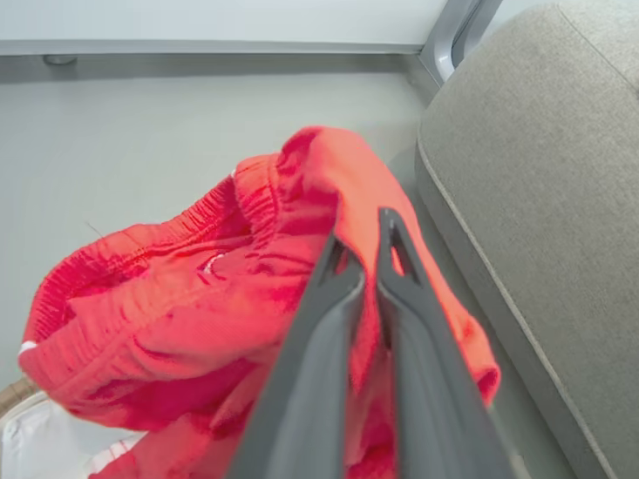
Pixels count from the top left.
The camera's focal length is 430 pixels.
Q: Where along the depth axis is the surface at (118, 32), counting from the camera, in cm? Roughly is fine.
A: About 49 centimetres
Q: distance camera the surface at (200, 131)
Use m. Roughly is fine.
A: About 0.57 metres
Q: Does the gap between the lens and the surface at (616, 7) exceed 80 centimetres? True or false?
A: False
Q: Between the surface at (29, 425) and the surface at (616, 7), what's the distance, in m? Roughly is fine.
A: About 0.56 metres
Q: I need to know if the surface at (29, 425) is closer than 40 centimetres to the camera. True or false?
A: True
